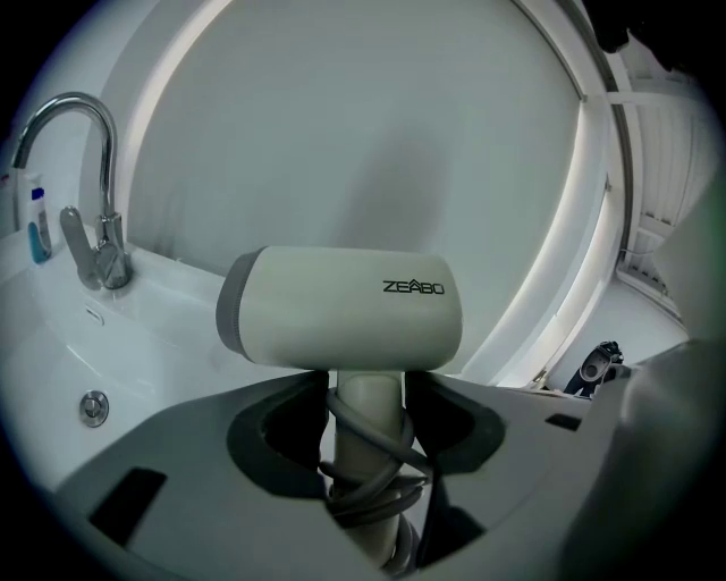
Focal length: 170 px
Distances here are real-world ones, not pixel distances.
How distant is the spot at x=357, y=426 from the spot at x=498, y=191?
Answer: 0.664 metres
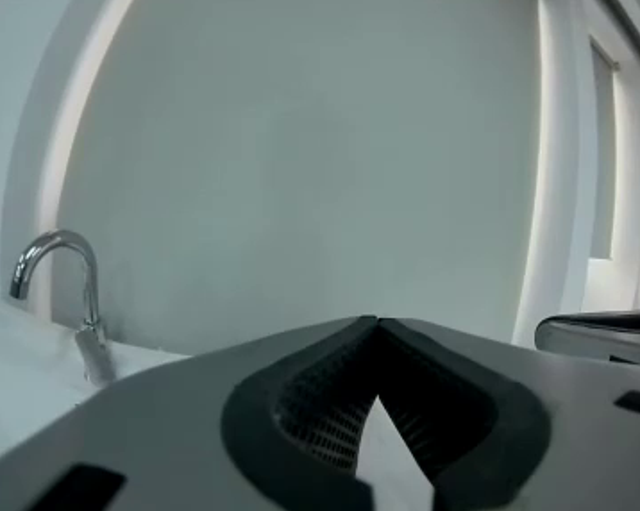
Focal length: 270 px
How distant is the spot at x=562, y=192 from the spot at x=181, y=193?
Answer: 1.304 metres
